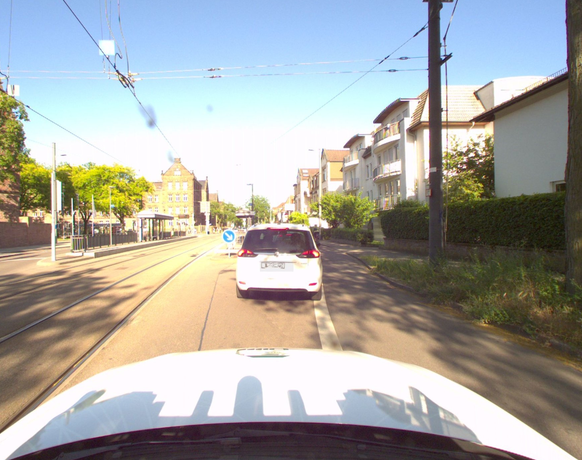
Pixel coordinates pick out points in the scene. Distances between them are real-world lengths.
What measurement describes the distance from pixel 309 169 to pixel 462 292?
6497 cm

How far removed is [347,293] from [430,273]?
209 centimetres

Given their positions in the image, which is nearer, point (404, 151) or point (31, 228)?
point (404, 151)

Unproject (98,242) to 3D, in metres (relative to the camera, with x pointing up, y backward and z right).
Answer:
(-0.88, -21.60, -13.74)

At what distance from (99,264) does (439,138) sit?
14.1 meters

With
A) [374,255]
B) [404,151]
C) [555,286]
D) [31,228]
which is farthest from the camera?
[31,228]

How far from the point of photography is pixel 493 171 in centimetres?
1918

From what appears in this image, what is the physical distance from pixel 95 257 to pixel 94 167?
1618 inches

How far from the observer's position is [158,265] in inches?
526

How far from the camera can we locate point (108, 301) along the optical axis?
21.5 ft

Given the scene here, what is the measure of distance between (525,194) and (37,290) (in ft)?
46.4

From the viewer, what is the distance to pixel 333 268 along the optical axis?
1237 centimetres

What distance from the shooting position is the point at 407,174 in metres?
25.7

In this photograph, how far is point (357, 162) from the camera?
36086mm

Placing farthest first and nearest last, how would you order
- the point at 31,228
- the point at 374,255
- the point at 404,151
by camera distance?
the point at 31,228 > the point at 404,151 > the point at 374,255

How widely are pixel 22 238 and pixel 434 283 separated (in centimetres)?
3334

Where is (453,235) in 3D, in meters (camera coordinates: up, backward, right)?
(-0.20, -13.48, 6.29)

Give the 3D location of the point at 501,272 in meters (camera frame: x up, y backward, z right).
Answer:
(-0.71, -5.92, 3.54)

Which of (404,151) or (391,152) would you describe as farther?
(391,152)

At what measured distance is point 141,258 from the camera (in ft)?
52.8

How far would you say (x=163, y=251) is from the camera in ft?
68.9

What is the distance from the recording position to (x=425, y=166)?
968 inches

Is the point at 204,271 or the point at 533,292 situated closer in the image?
the point at 533,292
